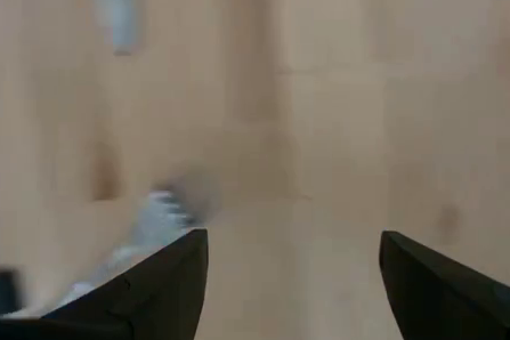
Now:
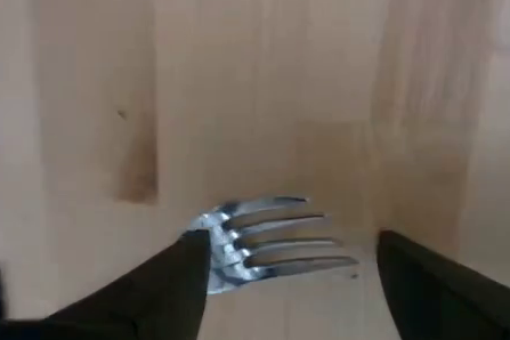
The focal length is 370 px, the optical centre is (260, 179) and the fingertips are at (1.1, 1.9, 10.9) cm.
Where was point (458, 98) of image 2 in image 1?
[272, 102]
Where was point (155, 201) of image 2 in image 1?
[118, 196]
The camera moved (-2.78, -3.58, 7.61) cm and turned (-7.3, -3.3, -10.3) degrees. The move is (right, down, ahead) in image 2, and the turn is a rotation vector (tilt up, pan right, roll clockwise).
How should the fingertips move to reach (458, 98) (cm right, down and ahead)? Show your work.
Match in image 1: (272, 102)
Lens distortion: small
Without the rotation = (272, 102) rotated by (7.3, 3.3, 10.3) degrees = (313, 56)
Parallax in x = 313 - 458 = -145 px
Pixels from centre = 313 - 260 = 53 px
Depth = (focal length * move right - pixels from centre * move ahead) / parallax = (370 * (-2.78) - 53 * 7.61) / (-145) = (-1028.6 - 403.33) / (-145) = -1431.93 / (-145) = 9.9 cm
Right of the camera = (x - centre x) * depth / focal length = (458 - 260) * 9.9 / 370 = 5.3 cm
Down from the camera = (y - centre y) * depth / focal length = (98 - 179) * 9.9 / 370 = -2.2 cm
From the fingertips = (right, down, depth) - fingertips = (5.3, -2.2, 9.9) - (1.1, 1.9, 10.9) = (4.2, -4.1, -1.0) cm
Between the fingers? no
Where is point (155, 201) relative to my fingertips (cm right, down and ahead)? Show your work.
Match in image 1: (118, 196)
Lens distortion: small
Without the rotation = (118, 196) rotated by (7.3, 3.3, 10.3) degrees = (144, 126)
Parallax in y = 126 - 201 = -75 px
Pixels from centre = 126 - 179 = -53 px
Depth = (focal length * move down - pixels from centre * move ahead) / parallax = (370 * (-3.58) - (-53) * 7.61) / (-75) = (-1324.6 - (-403.33)) / (-75) = -921.27 / (-75) = 12.3 cm
Right of the camera = (x - centre x) * depth / focal length = (155 - 260) * 12.3 / 370 = -3.5 cm
Down from the camera = (y - centre y) * depth / focal length = (201 - 179) * 12.3 / 370 = 0.7 cm
From the fingertips = (right, down, depth) - fingertips = (-3.5, 0.7, 12.3) - (1.1, 1.9, 10.9) = (-4.6, -1.2, 1.4) cm
Between the fingers? no
